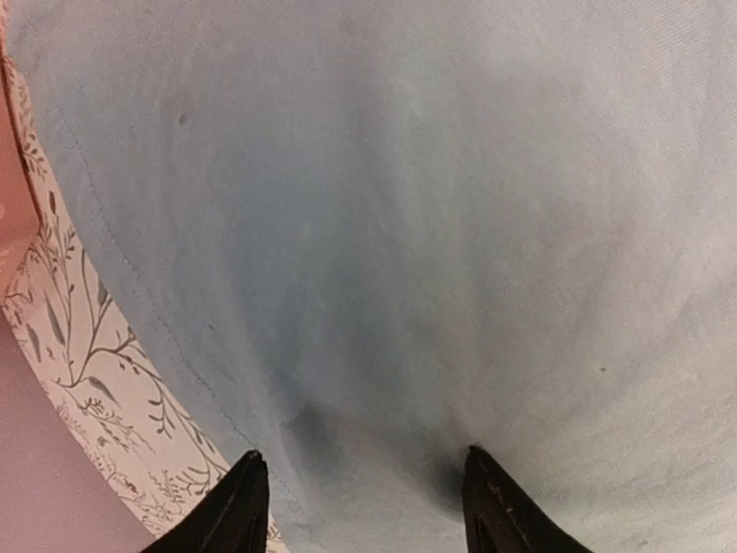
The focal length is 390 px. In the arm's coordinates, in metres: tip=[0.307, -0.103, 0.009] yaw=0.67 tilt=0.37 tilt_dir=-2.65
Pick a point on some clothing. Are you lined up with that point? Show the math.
Clothing: at (395, 235)
Going straight down, the gripper lands at: (374, 453)
Error right in the image ≈ 0.003 m
Error up in the image ≈ 0.060 m
Image right, in the arm's axes = (cos(yaw), sin(yaw)) = (cos(0.67), sin(0.67)) = (0.784, 0.621)
Image up, in the arm's axes = (-sin(yaw), cos(yaw)) = (-0.621, 0.784)
Move = error right × image right + error up × image up = 0.003 × (0.784, 0.621) + 0.060 × (-0.621, 0.784) = (-0.035, 0.049) m
Goal = tip + move = (0.307, -0.103) + (-0.035, 0.049) = (0.272, -0.054) m
Distance to move = √((-0.035)² + 0.049²) = 0.060 m
Lined up (within 0.02 m)? 0.060 ≥ 0.02, so no
